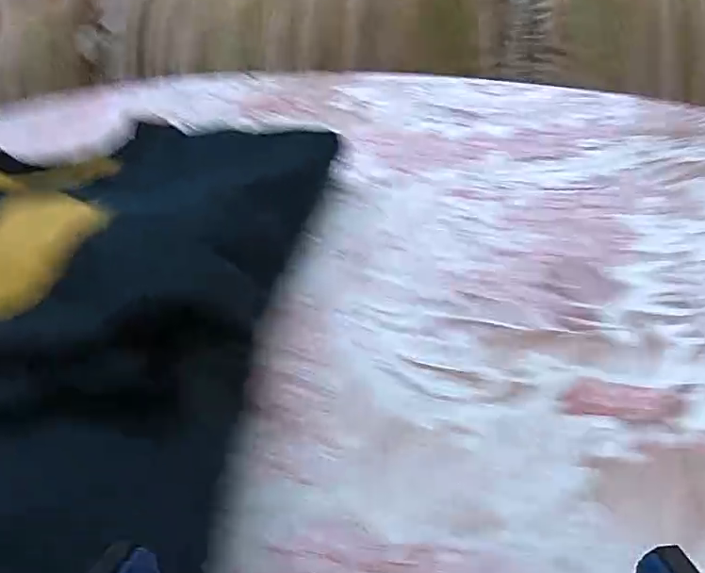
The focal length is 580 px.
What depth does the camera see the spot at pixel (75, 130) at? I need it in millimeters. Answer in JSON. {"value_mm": 391}
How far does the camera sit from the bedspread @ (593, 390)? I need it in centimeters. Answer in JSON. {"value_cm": 17.9}
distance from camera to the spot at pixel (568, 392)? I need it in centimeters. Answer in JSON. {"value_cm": 17.9}
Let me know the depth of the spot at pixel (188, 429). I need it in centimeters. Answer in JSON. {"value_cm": 15.7}
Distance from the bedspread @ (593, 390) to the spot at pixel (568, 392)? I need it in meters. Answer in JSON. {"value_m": 0.009}
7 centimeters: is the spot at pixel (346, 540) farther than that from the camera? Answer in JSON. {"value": true}
